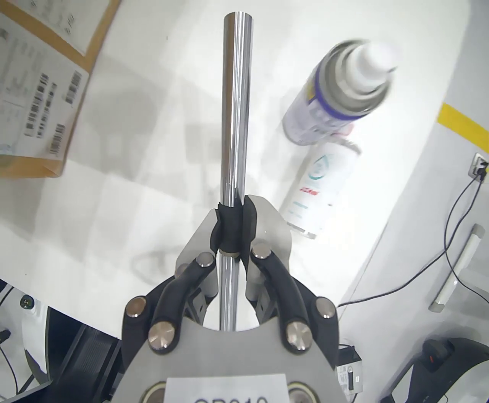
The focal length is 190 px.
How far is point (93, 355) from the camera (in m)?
0.541
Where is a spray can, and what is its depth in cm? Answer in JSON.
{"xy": [350, 81], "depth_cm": 9.6}
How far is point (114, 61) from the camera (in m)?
0.193
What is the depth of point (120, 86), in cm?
19.7
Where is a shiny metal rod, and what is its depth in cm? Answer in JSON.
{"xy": [238, 24], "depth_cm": 8.7}
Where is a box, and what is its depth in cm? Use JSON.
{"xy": [50, 41], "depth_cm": 13.1}
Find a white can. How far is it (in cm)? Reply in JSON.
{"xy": [335, 157], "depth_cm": 16.7}
